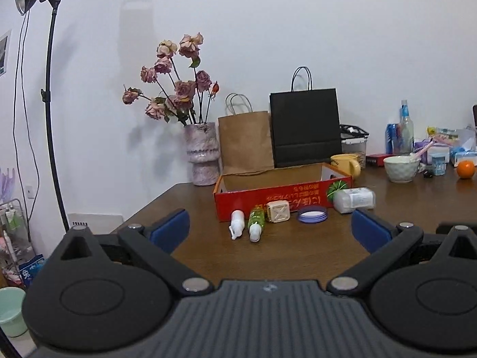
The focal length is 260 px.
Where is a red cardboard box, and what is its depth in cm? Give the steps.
Location: (302, 185)
Endpoints: (214, 199), (351, 180)
Span in pixels = √((351 - 214)² + (199 - 180)²) = 138 px
Real span ≈ 31.9 cm
Distance = focal length × real span / span in pixels = 260 × 31.9 / 138 = 60.1 cm
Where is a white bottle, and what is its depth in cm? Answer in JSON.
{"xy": [237, 216], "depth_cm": 51.4}
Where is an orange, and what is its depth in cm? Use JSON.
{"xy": [466, 168], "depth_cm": 59.5}
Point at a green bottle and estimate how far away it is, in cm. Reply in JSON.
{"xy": [256, 222], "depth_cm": 47.5}
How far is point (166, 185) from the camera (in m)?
1.052
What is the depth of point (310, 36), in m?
0.996
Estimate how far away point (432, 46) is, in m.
0.997
